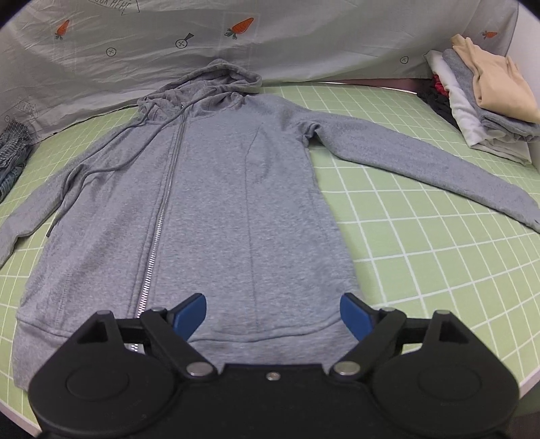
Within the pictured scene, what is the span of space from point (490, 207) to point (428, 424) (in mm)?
399

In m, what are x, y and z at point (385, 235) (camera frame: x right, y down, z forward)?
(0.117, 0.002, 0.249)

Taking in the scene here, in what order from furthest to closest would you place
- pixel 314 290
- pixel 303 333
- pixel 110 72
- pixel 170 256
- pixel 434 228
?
pixel 110 72, pixel 434 228, pixel 170 256, pixel 314 290, pixel 303 333

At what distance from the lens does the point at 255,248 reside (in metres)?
0.23

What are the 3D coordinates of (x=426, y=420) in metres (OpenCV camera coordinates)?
(0.030, 0.038, 0.033)

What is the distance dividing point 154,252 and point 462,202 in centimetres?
39.5

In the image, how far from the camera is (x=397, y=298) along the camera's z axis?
0.672 ft

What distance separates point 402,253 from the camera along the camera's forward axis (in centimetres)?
23.5

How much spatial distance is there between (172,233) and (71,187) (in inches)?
9.48

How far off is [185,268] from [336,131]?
0.996 feet

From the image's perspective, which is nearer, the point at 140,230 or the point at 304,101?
the point at 140,230

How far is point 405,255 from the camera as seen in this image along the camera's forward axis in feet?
0.77

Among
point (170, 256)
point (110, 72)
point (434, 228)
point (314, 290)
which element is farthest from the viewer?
point (110, 72)

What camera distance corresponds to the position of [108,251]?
0.749 feet

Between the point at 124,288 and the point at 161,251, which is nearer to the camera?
the point at 124,288

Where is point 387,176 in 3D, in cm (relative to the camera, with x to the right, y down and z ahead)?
(15.1, -7.7, 31.1)

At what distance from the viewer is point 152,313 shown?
83 mm

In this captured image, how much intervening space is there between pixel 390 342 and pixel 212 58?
0.64 m

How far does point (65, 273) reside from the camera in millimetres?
196

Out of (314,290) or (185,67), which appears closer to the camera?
(314,290)

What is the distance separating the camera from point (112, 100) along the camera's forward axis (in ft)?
1.63

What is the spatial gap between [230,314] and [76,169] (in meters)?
0.35

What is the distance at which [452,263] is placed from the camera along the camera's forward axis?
0.23m
